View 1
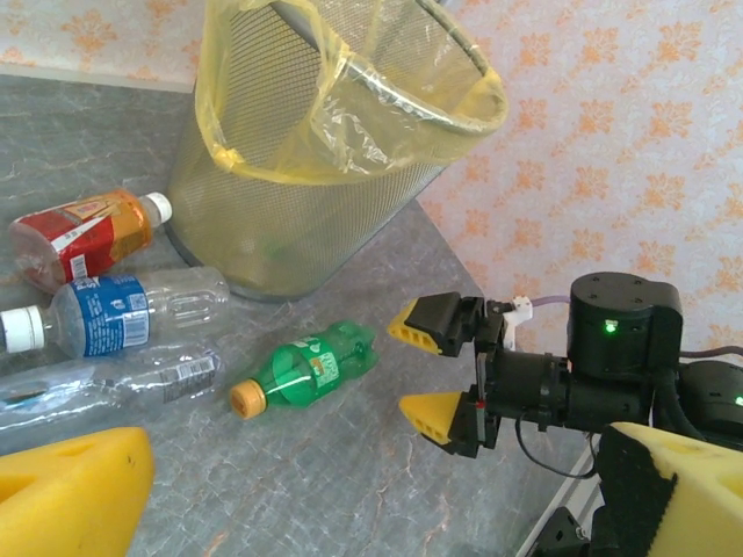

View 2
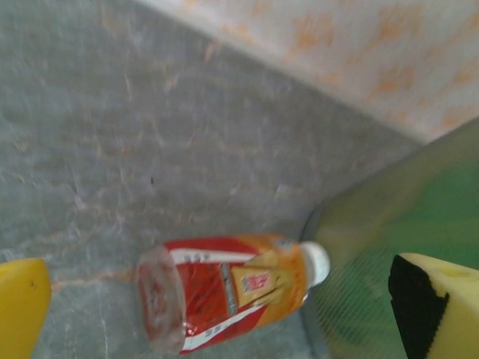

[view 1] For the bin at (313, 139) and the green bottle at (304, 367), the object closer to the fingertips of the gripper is the bin.
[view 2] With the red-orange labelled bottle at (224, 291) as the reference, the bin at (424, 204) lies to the right in the picture.
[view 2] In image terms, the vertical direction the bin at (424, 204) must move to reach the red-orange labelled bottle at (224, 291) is down.
